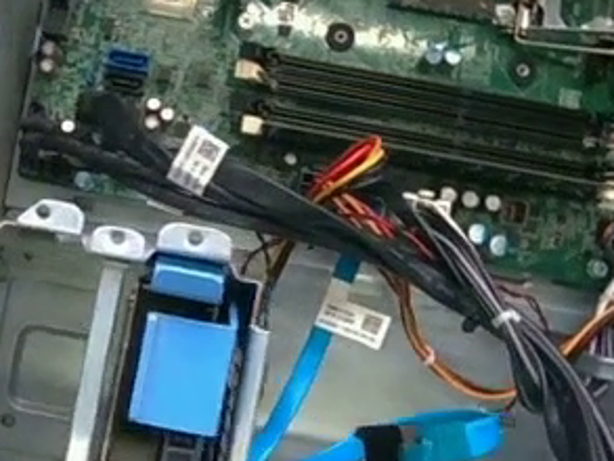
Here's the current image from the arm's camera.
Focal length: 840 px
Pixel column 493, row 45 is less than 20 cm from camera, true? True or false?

false

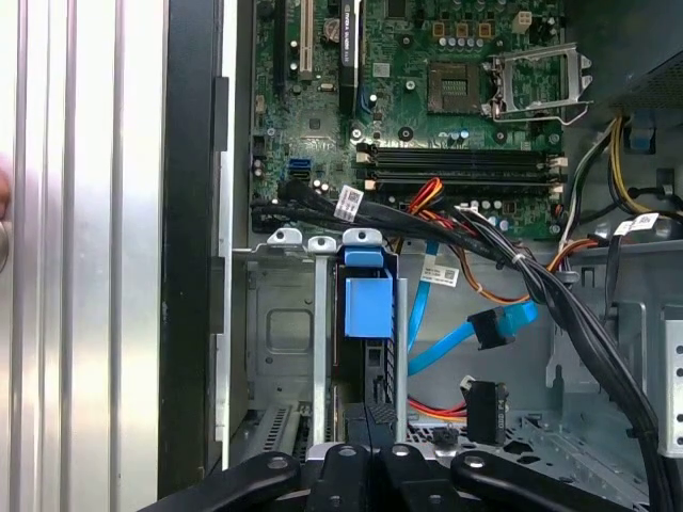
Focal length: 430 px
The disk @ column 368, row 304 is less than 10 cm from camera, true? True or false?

false

